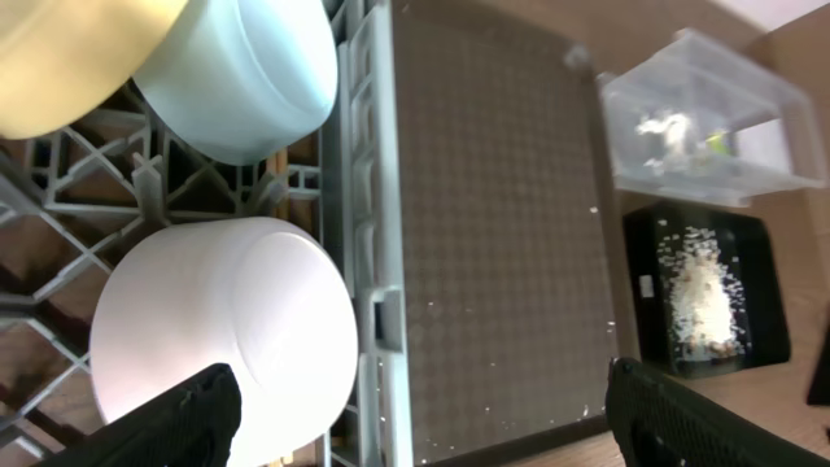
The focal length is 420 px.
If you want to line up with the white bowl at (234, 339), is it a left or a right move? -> From what I can see, left.
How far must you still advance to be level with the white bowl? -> 4.5 cm more.
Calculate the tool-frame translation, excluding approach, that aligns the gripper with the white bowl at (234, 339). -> Go 6.4 cm left and 2.6 cm down.
